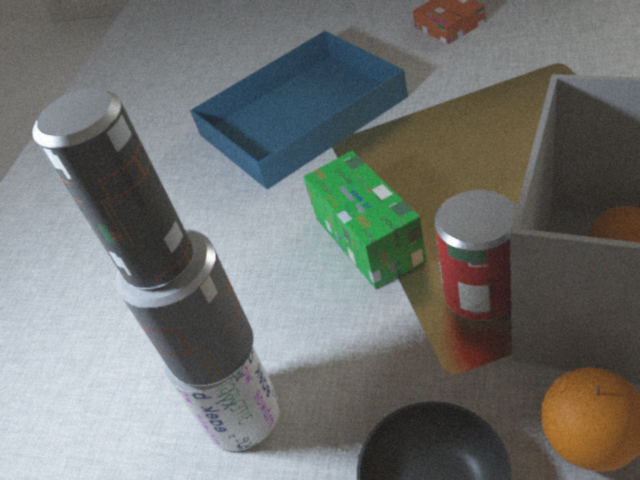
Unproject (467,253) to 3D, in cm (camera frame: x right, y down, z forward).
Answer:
(12.7, 1.2, 59.5)

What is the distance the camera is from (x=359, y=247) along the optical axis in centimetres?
69.3

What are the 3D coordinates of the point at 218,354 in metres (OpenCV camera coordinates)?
(-0.077, 0.086, 0.522)

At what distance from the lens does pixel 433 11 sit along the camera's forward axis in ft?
3.341

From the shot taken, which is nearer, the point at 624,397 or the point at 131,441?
the point at 624,397

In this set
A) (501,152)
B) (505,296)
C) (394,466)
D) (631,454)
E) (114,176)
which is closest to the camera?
(114,176)

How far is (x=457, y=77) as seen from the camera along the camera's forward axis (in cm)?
94.5

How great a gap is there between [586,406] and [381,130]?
1.587ft

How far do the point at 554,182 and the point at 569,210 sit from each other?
42mm

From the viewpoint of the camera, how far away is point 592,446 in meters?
0.506

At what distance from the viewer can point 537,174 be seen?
578 mm

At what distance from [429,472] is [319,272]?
0.257 meters

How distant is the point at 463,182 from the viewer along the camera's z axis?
31.55 inches

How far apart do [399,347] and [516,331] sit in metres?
0.119

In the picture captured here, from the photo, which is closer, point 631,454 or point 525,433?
point 631,454

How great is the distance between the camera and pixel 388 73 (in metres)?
0.939

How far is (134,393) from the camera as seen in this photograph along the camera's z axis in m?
0.694
